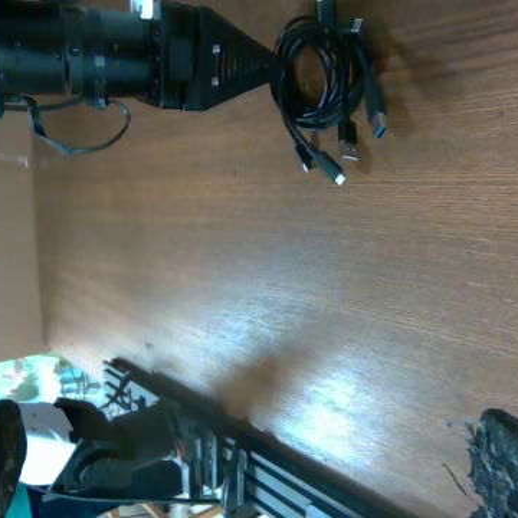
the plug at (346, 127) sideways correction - right 6.9 cm
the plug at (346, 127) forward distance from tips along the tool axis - 29.5 cm
